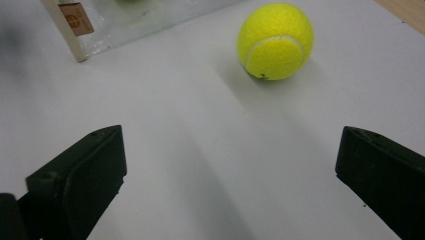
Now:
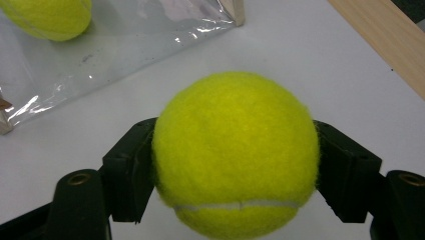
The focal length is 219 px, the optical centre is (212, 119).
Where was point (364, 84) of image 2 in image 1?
[377, 31]
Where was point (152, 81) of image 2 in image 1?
[198, 28]
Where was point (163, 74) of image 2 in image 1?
[207, 23]
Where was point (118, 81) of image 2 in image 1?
[171, 27]
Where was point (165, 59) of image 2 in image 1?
[208, 13]
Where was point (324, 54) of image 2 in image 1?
[339, 11]
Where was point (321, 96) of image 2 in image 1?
[340, 39]
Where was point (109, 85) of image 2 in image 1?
[164, 30]
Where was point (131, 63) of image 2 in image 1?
[181, 16]
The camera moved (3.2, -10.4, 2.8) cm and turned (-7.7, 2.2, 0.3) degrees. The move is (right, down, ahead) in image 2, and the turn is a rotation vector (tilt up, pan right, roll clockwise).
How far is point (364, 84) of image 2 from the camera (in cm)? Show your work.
In image 1: (377, 31)
Lens distortion: small
Without the rotation = (377, 31) rotated by (7.7, -2.2, -0.3) degrees = (374, -3)
Shift in y = -3 - 84 = -87 px
Pixels from centre = -3 - 119 = -122 px
Depth = (focal length * move down - pixels from centre * move ahead) / shift = (219 * (-10.4) - (-122) * 2.8) / (-87) = (-2277.6 - (-341.6)) / (-87) = -1936 / (-87) = 22.3 cm
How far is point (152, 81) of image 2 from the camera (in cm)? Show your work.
In image 1: (198, 28)
Lens distortion: small
Without the rotation = (198, 28) rotated by (7.7, -2.2, -0.3) degrees = (188, -9)
Shift in y = -9 - 81 = -90 px
Pixels from centre = -9 - 119 = -128 px
Depth = (focal length * move down - pixels from centre * move ahead) / shift = (219 * (-10.4) - (-128) * 2.8) / (-90) = (-2277.6 - (-358.4)) / (-90) = -1919.2 / (-90) = 21.3 cm
